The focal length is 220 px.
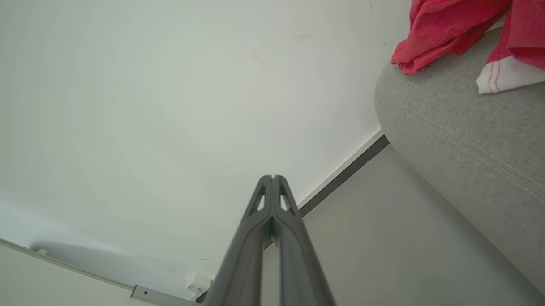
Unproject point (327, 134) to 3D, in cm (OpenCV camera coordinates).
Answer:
(16.9, -5.6, 67.7)

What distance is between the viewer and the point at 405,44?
0.261 metres

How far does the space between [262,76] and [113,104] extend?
0.405 meters

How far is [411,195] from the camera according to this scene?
552 millimetres

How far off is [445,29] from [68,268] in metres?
1.144

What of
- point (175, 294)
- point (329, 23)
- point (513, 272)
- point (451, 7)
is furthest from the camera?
point (175, 294)

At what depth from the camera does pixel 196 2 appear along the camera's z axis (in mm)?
500

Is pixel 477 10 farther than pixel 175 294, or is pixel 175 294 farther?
pixel 175 294

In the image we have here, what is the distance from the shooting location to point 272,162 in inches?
28.06

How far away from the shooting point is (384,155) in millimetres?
701

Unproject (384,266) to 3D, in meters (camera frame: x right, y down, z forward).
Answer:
(0.272, 0.275, 0.502)

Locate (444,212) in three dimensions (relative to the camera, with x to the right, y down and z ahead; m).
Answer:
(0.386, 0.132, 0.467)

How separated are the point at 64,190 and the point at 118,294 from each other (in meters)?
0.416

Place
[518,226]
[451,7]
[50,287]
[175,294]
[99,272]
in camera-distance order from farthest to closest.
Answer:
1. [175,294]
2. [99,272]
3. [50,287]
4. [451,7]
5. [518,226]

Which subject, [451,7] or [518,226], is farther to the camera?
[451,7]

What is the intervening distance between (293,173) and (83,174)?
26.89 inches

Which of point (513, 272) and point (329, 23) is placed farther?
point (329, 23)

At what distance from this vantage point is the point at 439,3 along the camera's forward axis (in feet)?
0.646

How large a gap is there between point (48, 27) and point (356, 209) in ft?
3.036

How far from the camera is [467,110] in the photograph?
0.677ft

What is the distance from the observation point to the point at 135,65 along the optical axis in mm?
555

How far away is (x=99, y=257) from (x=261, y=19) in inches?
43.56

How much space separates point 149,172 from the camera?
704 mm
